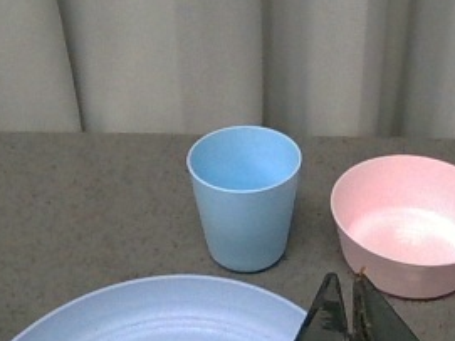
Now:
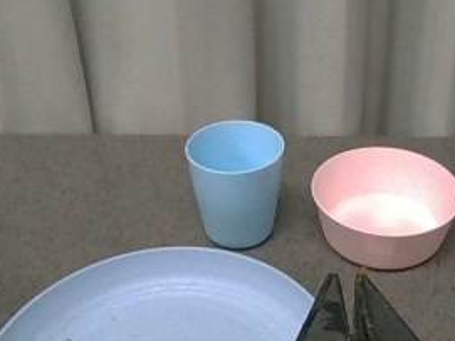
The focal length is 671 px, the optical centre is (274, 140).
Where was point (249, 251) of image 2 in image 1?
[259, 275]
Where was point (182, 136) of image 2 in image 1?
[181, 137]
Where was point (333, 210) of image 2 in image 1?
[354, 228]
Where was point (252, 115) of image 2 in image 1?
[258, 111]
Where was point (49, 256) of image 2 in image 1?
[31, 279]
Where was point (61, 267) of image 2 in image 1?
[45, 294]
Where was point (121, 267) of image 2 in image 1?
[114, 299]
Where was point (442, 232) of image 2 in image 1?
out of view
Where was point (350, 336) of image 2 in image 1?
on the gripper
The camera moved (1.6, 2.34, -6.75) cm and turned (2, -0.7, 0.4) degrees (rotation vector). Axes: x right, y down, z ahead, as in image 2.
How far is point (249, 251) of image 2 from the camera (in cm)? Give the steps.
Same point in image 1: (259, 275)
Lens distortion: small
With the camera's turn undone = (259, 275) rotated by (-2, 0.7, -0.4) degrees = (268, 300)
Disparity in y = 300 - 251 = 49 px
Pixels from centre = 300 - 140 = 160 px
Depth = (focal length * move down - pixels from centre * move ahead) / disparity = (671 * 2.34 - 160 * (-6.75)) / 49 = (1570.14 - (-1080)) / 49 = 2650.14 / 49 = 54.1 cm
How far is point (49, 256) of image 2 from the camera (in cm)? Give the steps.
Same point in image 1: (31, 279)
Lens distortion: small
With the camera's turn undone = (31, 279) rotated by (-2, 0.7, -0.4) degrees = (39, 305)
Disparity in y = 305 - 256 = 49 px
Pixels from centre = 305 - 140 = 165 px
Depth = (focal length * move down - pixels from centre * move ahead) / disparity = (671 * 2.34 - 165 * (-6.75)) / 49 = (1570.14 - (-1113.75)) / 49 = 2683.89 / 49 = 54.8 cm
